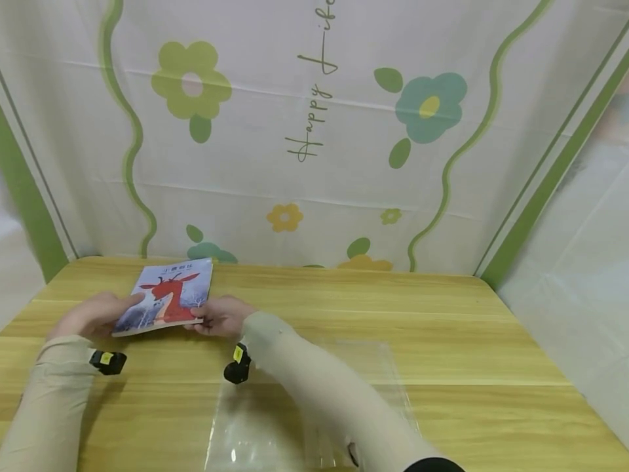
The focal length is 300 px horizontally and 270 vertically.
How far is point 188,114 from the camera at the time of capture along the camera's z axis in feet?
1.704

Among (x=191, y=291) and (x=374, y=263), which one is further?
(x=374, y=263)

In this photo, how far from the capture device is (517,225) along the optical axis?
719mm

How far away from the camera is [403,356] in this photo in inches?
22.25

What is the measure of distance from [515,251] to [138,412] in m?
0.813

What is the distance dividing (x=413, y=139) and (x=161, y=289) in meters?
0.588

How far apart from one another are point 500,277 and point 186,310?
724 mm

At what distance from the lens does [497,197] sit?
68.3cm

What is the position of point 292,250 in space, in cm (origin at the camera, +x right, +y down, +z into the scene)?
(-5.3, 3.9, 72.7)

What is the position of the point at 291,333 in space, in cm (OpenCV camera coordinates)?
(-3.2, 14.7, 41.0)

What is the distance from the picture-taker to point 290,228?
688mm

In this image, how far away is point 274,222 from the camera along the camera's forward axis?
0.673 m

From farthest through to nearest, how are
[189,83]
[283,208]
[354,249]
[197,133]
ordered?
[354,249] → [283,208] → [197,133] → [189,83]

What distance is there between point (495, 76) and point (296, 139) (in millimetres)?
365

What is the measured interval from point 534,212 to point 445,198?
191 millimetres

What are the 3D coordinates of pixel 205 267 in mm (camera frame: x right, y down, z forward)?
(-238, 78, 656)

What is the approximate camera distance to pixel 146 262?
0.704m

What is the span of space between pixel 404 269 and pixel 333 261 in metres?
0.192

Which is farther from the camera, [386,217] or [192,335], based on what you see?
[386,217]

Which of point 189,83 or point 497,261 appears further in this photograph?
point 497,261

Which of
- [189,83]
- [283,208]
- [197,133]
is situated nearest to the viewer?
[189,83]

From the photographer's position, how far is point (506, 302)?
730 millimetres

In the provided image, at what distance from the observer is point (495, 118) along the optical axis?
579 millimetres
